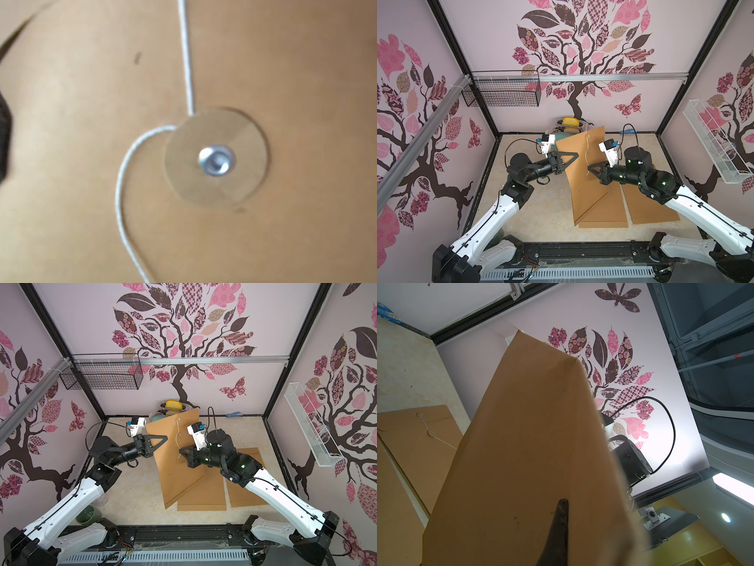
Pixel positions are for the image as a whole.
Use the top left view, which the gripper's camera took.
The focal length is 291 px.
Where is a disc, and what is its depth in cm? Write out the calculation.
Pixel: (216, 160)
Endpoints: (164, 157), (268, 157)
Span in pixels = 268 - 164 = 104 px
Actual span: about 2.6 cm
Depth = focal length * actual span / span in pixels = 291 * 2.6 / 104 = 7.3 cm
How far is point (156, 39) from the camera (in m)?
0.070
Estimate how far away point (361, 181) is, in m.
0.069
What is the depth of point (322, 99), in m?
0.065
